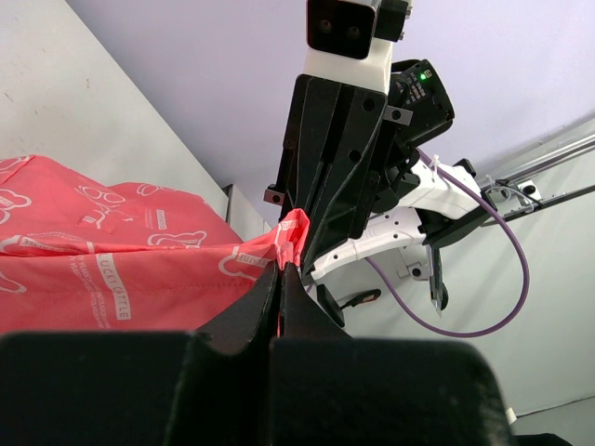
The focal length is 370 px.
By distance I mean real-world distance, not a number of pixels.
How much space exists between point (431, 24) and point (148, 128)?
54.8cm

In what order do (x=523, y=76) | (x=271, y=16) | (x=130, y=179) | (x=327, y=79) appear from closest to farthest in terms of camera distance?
(x=327, y=79), (x=130, y=179), (x=271, y=16), (x=523, y=76)

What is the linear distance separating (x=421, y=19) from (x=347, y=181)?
0.595 meters

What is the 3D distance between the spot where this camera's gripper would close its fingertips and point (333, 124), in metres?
0.110

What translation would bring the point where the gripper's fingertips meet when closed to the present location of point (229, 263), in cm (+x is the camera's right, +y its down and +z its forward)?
(-2.4, 0.0, 1.5)

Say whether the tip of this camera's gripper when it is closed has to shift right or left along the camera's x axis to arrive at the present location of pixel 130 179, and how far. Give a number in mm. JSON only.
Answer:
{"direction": "left", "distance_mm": 235}

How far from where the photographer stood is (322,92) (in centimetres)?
21.9

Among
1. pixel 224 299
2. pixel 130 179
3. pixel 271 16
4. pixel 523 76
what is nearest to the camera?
pixel 224 299

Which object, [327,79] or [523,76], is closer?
[327,79]

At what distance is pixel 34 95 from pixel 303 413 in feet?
1.747

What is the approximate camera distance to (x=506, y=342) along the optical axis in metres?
1.568

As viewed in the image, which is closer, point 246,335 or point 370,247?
point 246,335

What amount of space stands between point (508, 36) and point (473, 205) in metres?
0.414

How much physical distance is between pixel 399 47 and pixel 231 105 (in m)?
0.340

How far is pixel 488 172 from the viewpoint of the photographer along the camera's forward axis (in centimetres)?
91.8

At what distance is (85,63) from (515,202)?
0.939 metres

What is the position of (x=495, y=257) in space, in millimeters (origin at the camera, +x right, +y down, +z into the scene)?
(687, 111, 1242)

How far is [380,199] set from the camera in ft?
1.212

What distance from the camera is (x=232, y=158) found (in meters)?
0.788

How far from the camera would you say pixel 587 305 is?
4.709ft

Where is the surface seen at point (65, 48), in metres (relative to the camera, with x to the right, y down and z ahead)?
(-0.328, -0.251, 0.511)

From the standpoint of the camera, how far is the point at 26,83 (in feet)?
1.385

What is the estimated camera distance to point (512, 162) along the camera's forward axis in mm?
898

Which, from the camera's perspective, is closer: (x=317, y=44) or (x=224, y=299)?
(x=224, y=299)

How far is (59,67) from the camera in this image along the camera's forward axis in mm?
485

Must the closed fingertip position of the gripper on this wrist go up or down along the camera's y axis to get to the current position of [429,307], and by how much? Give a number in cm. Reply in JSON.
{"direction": "down", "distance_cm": 28.5}

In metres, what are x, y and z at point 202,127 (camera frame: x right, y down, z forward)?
(-0.190, -0.197, 0.734)
